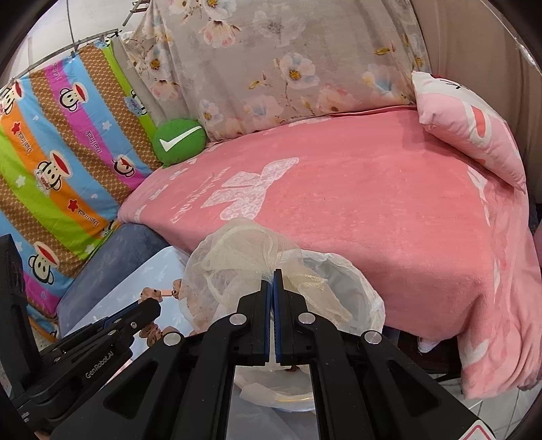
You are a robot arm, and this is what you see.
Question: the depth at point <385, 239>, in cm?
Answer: 28.6cm

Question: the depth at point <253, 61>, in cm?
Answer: 69.1cm

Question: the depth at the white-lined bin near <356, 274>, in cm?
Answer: 28.3cm

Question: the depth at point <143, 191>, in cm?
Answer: 100.0cm

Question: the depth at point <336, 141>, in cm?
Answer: 57.8cm

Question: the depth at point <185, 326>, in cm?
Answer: 34.0cm

